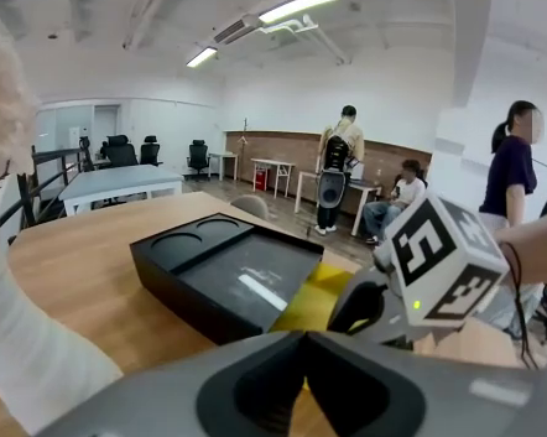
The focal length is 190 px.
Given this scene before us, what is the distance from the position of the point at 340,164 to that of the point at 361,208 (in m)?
0.764

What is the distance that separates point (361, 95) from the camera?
2.722 meters

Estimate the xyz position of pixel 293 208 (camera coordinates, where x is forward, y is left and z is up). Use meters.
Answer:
(3.446, -0.376, 0.188)

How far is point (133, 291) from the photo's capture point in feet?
0.883

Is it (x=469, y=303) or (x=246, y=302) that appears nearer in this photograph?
(x=469, y=303)

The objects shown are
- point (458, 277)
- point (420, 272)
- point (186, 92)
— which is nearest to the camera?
point (458, 277)

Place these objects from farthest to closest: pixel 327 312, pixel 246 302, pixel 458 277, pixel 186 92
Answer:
pixel 186 92
pixel 327 312
pixel 246 302
pixel 458 277

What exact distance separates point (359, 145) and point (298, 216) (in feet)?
4.850

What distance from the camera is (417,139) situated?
2.278 m

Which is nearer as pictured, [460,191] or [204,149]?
[460,191]

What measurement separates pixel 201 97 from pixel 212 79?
0.619 meters

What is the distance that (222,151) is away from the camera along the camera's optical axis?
5882 mm

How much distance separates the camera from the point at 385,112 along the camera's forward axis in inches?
99.33

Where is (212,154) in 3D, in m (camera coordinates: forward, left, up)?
(5.436, 1.830, 1.917)

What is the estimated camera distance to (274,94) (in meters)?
3.980

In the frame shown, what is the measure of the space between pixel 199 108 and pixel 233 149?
1.565 m

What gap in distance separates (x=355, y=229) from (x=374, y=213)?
37.6 centimetres

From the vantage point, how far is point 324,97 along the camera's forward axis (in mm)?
3190

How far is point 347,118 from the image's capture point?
2.100 meters

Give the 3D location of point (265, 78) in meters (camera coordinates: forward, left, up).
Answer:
(4.062, 0.280, 3.395)

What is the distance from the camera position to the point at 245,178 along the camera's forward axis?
17.414ft

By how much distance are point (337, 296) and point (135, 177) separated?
5.187 feet

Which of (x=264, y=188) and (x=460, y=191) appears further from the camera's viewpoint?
(x=264, y=188)
